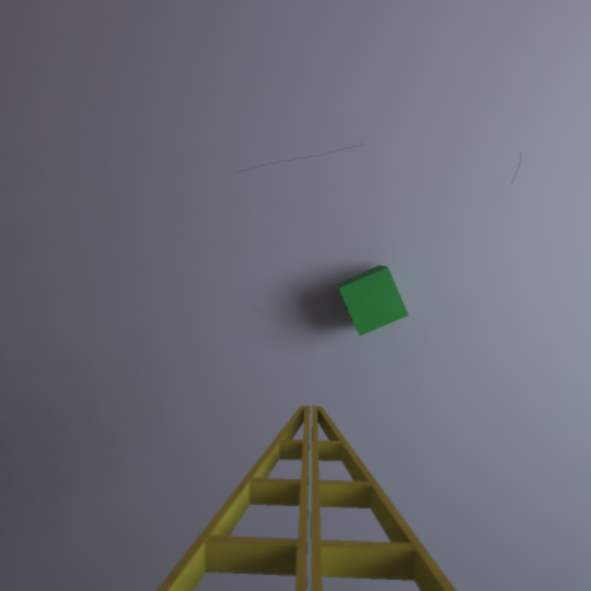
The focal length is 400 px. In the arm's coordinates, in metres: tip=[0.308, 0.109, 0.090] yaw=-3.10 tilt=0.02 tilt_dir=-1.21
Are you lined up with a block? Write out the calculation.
Block: pixel (372, 299)
Spot straight below the gripper: (312, 352)
Error right in the picture ≈ 0.030 m
Error up in the picture ≈ 0.035 m
Picture right, in the arm's axes = (cos(yaw), sin(yaw)) = (cos(-3.10), sin(-3.10)) = (-0.999, -0.042)
Picture up, in the arm's axes = (-sin(yaw), cos(yaw)) = (0.042, -0.999)
Move = error right × picture right + error up × picture up = 0.030 × (-0.999, -0.042) + 0.035 × (0.042, -0.999) = (-0.029, -0.036) m
Goal = tip + move = (0.308, 0.109) + (-0.029, -0.036) = (0.279, 0.073) m
Distance to move = √((-0.029)² + (-0.036)²) = 0.046 m
Lined up (within 0.02 m)? 0.046 ≥ 0.02, so no
